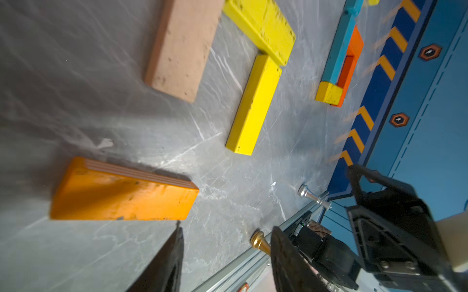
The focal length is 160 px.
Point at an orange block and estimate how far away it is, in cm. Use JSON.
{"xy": [103, 191], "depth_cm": 9.3}
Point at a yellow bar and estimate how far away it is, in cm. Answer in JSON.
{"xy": [265, 73], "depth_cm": 15.2}
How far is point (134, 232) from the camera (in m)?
0.129
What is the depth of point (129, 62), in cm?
9.2
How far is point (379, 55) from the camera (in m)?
0.508
